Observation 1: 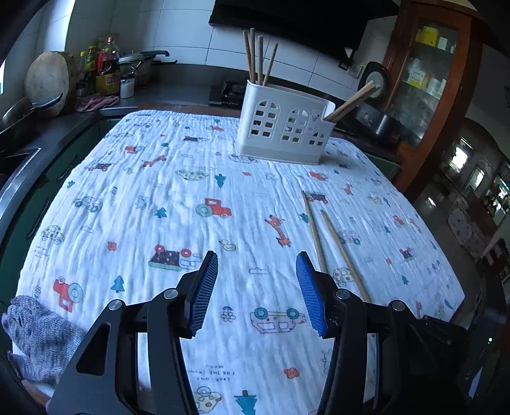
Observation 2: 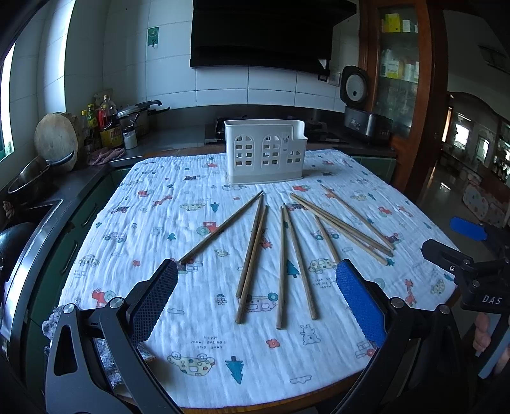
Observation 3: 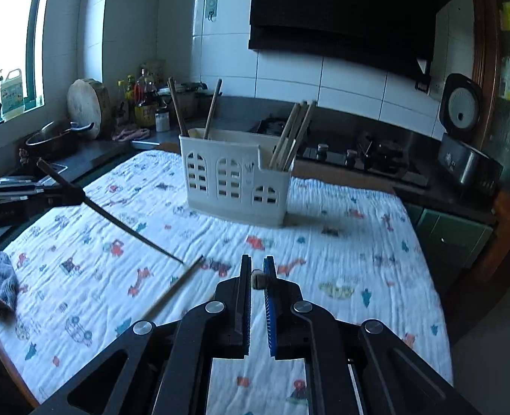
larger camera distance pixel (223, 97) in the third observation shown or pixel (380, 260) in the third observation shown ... pixel (223, 97) in the third observation shown
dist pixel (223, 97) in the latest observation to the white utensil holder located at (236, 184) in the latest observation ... 957 millimeters
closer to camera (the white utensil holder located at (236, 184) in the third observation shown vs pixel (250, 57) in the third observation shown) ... the white utensil holder located at (236, 184) in the third observation shown
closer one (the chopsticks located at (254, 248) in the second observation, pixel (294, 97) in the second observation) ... the chopsticks located at (254, 248) in the second observation
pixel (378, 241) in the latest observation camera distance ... 386 millimeters
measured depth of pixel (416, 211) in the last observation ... 647 millimeters
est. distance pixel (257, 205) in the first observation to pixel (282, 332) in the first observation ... 173 millimeters
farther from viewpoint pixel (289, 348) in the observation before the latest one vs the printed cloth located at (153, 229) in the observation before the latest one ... the printed cloth located at (153, 229) in the observation before the latest one
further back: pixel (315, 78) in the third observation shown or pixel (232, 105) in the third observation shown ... pixel (232, 105) in the third observation shown
